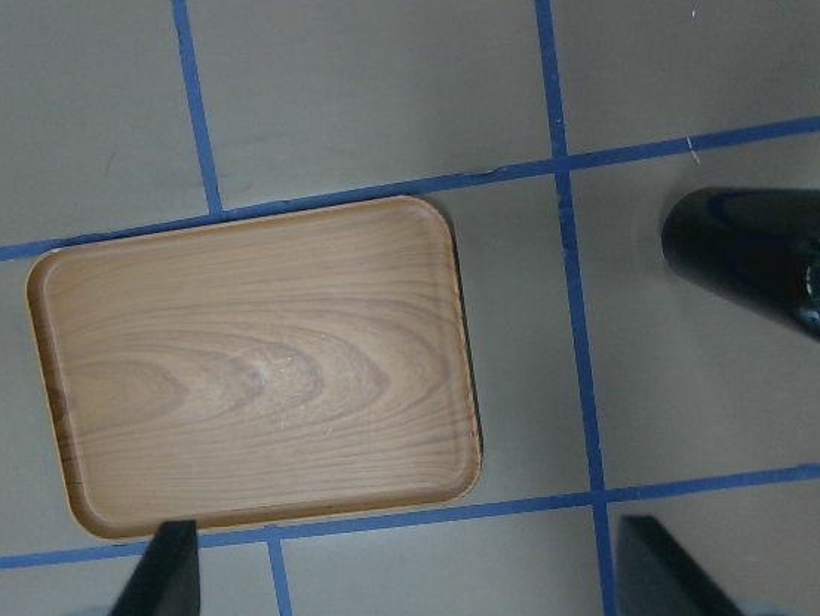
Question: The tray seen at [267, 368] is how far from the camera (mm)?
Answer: 500

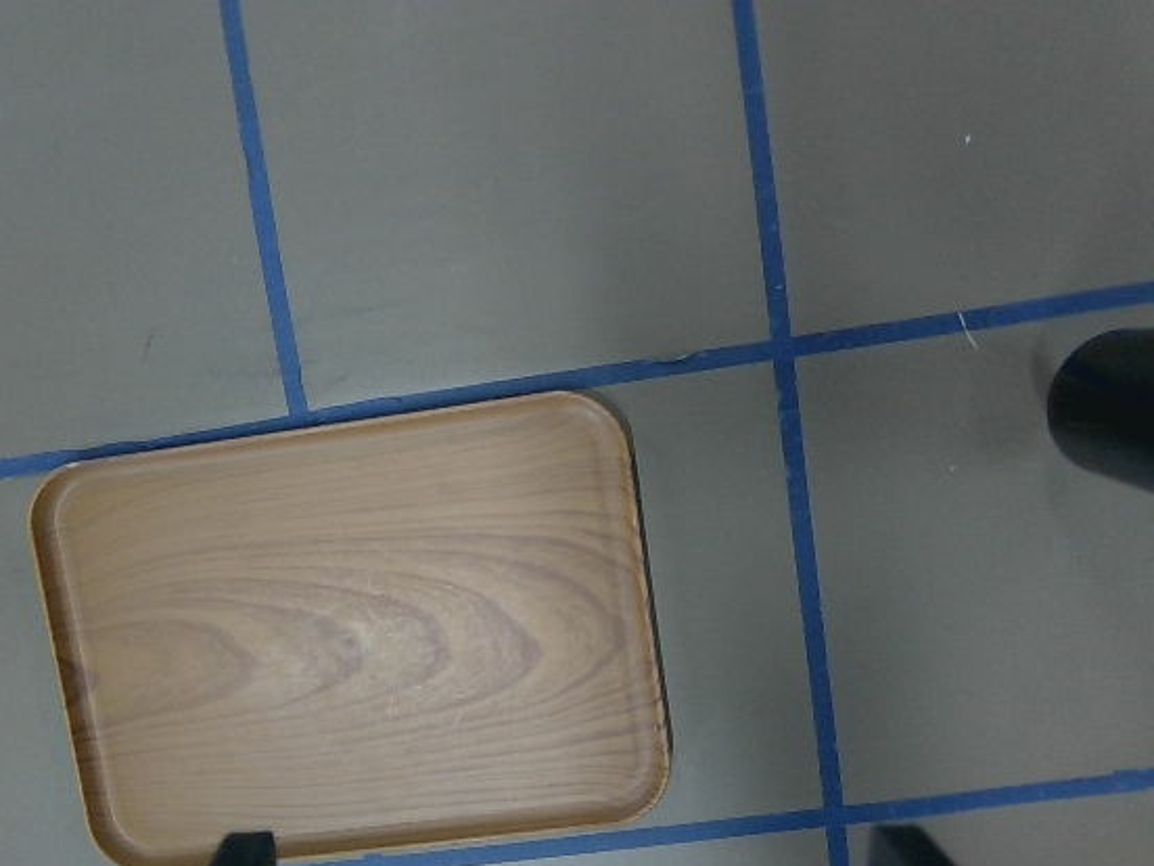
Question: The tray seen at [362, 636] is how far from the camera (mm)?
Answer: 501

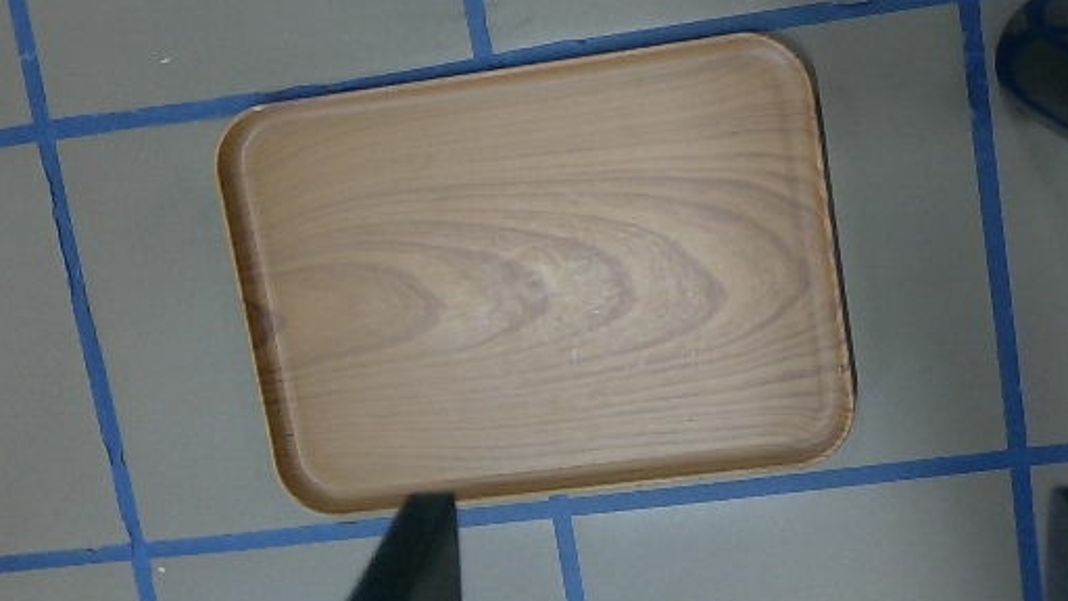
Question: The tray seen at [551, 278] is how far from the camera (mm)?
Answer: 501

